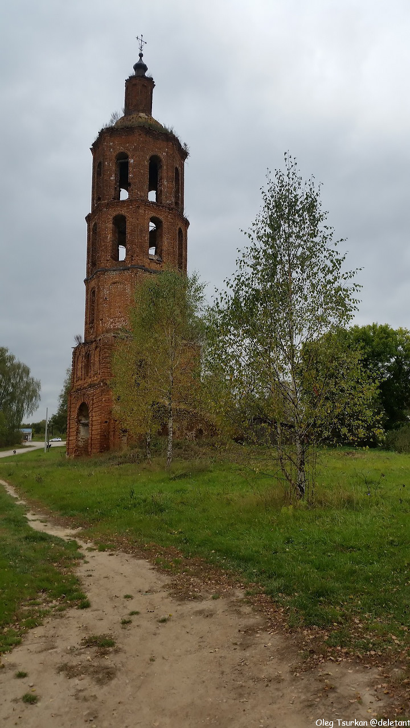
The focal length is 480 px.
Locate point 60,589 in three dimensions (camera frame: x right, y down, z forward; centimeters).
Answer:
(-232, 361, 770)

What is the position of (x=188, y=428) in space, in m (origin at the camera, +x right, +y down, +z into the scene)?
(-0.94, 3.74, 27.84)

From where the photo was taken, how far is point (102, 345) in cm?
2773

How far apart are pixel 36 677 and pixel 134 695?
113 cm

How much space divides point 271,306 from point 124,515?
6.61m

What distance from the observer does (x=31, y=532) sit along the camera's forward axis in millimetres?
11336

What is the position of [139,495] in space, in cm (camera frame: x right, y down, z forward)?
(-195, 391, 1429)

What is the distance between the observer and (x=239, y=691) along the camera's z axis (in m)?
4.74

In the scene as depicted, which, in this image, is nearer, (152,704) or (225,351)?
(152,704)

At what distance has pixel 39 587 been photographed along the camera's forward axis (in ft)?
25.4

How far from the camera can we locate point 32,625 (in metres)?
6.36

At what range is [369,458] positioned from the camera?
21234 mm

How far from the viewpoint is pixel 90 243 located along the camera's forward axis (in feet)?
107

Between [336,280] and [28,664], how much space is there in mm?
9746

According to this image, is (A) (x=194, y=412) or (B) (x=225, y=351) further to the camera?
(A) (x=194, y=412)

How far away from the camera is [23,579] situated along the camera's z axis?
790 centimetres

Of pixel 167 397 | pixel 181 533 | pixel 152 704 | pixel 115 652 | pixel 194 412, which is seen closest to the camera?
pixel 152 704

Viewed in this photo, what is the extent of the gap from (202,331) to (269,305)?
12250 mm

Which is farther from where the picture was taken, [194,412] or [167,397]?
[194,412]

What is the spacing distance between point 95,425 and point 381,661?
23779mm

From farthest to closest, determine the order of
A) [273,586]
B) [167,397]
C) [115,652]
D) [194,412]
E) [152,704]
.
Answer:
1. [194,412]
2. [167,397]
3. [273,586]
4. [115,652]
5. [152,704]

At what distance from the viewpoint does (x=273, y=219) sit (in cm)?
1230

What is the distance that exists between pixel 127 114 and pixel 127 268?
1216 cm
